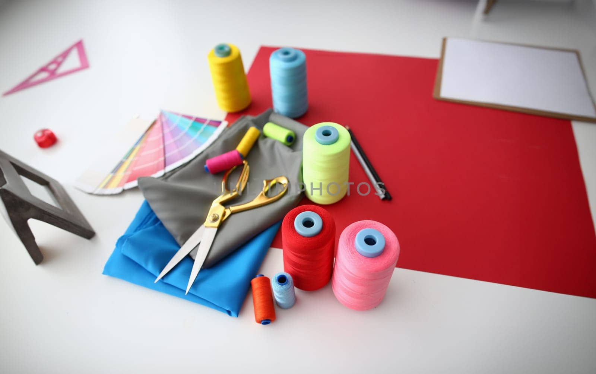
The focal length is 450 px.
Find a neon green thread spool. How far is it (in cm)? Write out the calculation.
Location: (326, 162)
Opposite edges: (324, 203), (327, 122)
Span in pixels = √((327 − 324)² + (203 − 122)²) = 81 px
True span ≈ 12.5 cm
Depth = focal length × true span / span in pixels = 450 × 12.5 / 81 = 69.4 cm
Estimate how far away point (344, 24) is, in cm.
120.1
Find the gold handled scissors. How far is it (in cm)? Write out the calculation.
Location: (219, 218)
Opposite edges: (156, 282), (279, 176)
Span in pixels = √((279 − 156)² + (282 − 176)²) = 162 px
True span ≈ 24.8 cm
Depth = focal length × true span / span in pixels = 450 × 24.8 / 162 = 68.9 cm
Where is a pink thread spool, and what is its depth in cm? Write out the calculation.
Location: (365, 264)
Opposite edges: (353, 308), (375, 221)
Span in pixels = √((375 − 353)² + (308 − 221)²) = 90 px
True span ≈ 11.4 cm
Depth = focal length × true span / span in pixels = 450 × 11.4 / 90 = 57.0 cm
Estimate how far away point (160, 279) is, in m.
0.65
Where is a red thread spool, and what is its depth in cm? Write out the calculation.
Location: (308, 247)
Opposite edges: (306, 205), (310, 290)
Span in pixels = √((310 − 306)² + (290 − 205)²) = 85 px
True span ≈ 11.2 cm
Depth = focal length × true span / span in pixels = 450 × 11.2 / 85 = 59.3 cm
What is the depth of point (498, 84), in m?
0.98
